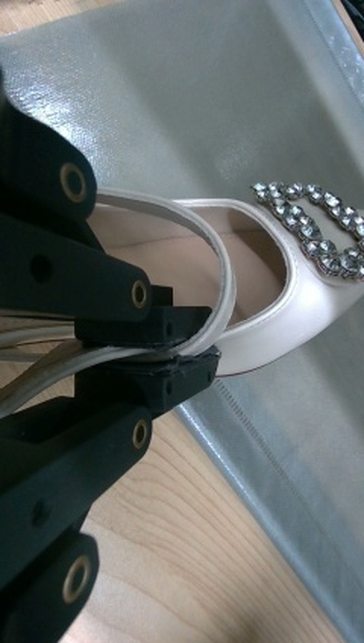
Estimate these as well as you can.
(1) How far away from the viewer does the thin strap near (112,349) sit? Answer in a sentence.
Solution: From the lens, the thin strap near (112,349) is about 8.8 cm away.
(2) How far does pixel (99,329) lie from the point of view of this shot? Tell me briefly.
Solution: Looking through the camera, pixel (99,329) is about 8.7 cm away.
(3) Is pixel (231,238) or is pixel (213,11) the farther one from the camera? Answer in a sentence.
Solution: Between pixel (231,238) and pixel (213,11), the object deeper in the scene is pixel (213,11).
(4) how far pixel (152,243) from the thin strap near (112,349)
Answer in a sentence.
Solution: Measured point to point, pixel (152,243) and the thin strap near (112,349) are 9.7 cm apart.
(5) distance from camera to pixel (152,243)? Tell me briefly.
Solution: The camera depth at pixel (152,243) is 17.2 cm.
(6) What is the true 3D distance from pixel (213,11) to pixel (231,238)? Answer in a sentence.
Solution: A straight line from pixel (213,11) to pixel (231,238) would be 15.6 cm long.
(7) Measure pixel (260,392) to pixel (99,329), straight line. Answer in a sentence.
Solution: Taking depth into account, pixel (260,392) and pixel (99,329) are 12.2 cm apart.
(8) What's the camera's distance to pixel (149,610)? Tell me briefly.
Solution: Looking through the camera, pixel (149,610) is about 15.1 cm away.
